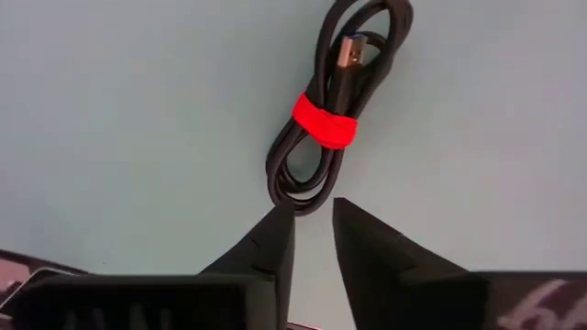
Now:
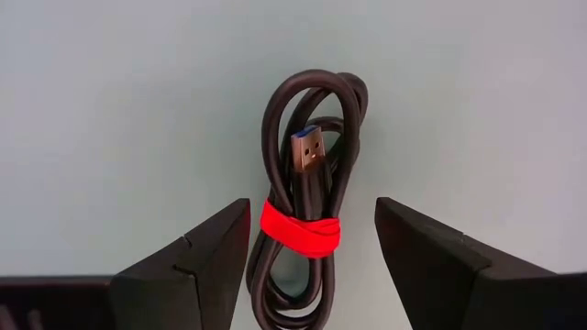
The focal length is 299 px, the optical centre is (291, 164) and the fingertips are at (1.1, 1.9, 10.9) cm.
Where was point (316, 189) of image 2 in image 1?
[348, 90]
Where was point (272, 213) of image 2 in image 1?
[305, 103]
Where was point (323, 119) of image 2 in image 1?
[370, 33]
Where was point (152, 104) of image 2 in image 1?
out of view
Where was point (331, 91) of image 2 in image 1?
[386, 4]
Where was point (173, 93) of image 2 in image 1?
out of view
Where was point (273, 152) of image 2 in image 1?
[327, 44]
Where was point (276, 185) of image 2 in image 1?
[318, 75]
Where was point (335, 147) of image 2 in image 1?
[370, 64]
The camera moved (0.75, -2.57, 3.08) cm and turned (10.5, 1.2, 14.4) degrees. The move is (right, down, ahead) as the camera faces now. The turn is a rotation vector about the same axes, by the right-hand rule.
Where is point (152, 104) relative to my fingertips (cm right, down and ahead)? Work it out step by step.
Same point in image 1: out of view, so can't triangulate
Estimated depth ≈ 12.7 cm
Right of the camera = (x - centre x) × depth / focal length = (152 - 291) × 12.7 / 299 = -5.9 cm
Down from the camera = (y - centre y) × depth / focal length = (104 - 164) × 12.7 / 299 = -2.5 cm
From the fingertips = (right, down, depth) - fingertips = (-5.9, -2.5, 12.7) - (1.1, 1.9, 10.9) = (-7.0, -4.4, 1.8) cm
Between the fingers? no
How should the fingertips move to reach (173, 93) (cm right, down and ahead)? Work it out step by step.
Same point in image 1: out of view, so can't triangulate
Estimated depth ≈ 12.5 cm
Right of the camera = (x - centre x) × depth / focal length = (173 - 291) × 12.5 / 299 = -4.9 cm
Down from the camera = (y - centre y) × depth / focal length = (93 - 164) × 12.5 / 299 = -3.0 cm
From the fingertips = (right, down, depth) - fingertips = (-4.9, -3.0, 12.5) - (1.1, 1.9, 10.9) = (-6.0, -4.9, 1.6) cm
Between the fingers? no
